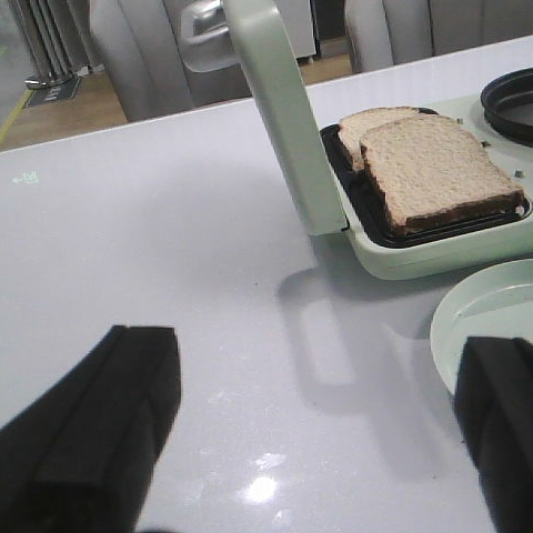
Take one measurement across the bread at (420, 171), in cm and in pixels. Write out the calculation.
True size: about 10.1 cm
Opposite edges: (373, 183), (488, 156)
Size in pixels = sqrt((488 - 373)^2 + (183 - 156)^2) = 118 px
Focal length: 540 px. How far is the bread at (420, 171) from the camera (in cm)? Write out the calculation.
Depth = focal length * true size / size in pixels = 540 * 10.1 / 118 = 46.2 cm
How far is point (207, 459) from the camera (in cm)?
36.4
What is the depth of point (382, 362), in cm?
40.7
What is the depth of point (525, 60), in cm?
86.5
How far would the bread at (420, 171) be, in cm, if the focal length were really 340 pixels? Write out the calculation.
Depth = focal length * true size / size in pixels = 340 * 10.1 / 118 = 29.1 cm
